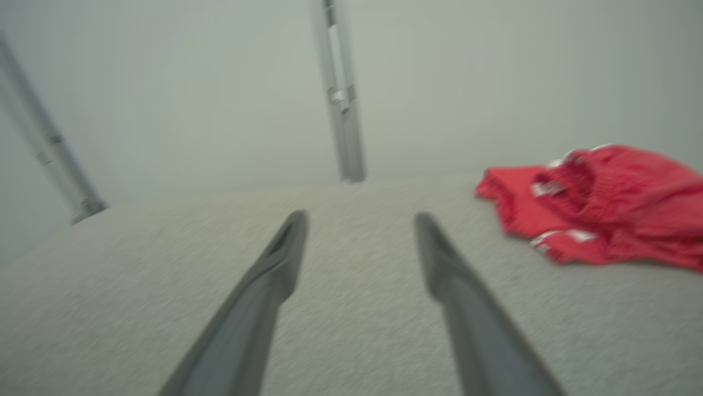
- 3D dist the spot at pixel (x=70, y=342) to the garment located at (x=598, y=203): 21.6 in
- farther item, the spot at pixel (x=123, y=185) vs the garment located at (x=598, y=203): the spot at pixel (x=123, y=185)
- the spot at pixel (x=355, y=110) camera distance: 28.5 in
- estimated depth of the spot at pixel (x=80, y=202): 36.2 in
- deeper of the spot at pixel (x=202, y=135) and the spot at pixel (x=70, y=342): the spot at pixel (x=202, y=135)
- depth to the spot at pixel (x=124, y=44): 28.3 in
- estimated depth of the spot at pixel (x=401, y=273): 10.9 in
